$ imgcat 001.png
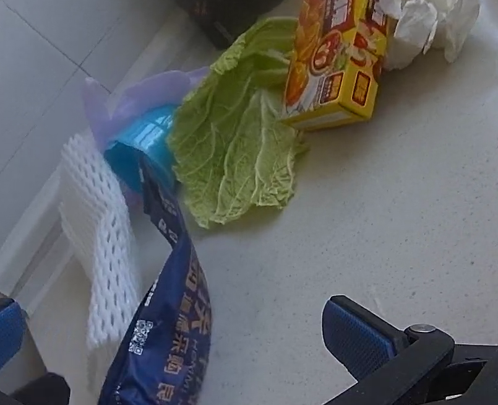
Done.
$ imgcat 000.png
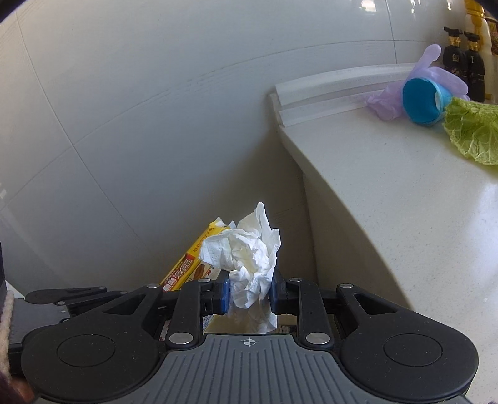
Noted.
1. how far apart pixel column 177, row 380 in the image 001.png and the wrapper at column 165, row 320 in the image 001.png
I get 3 cm.
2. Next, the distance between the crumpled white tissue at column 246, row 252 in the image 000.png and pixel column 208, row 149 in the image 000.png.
I get 28 cm.
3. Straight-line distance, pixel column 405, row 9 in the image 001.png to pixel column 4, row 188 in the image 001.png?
They're about 41 cm apart.
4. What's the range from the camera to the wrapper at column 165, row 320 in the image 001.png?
That's 24 cm.
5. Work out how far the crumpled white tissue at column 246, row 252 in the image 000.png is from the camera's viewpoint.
I'd estimate 12 cm.
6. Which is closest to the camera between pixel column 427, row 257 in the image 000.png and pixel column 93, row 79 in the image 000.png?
I'd say pixel column 427, row 257 in the image 000.png.
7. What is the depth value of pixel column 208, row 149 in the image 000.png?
Around 37 cm.
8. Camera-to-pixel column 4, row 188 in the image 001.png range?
That's 44 cm.
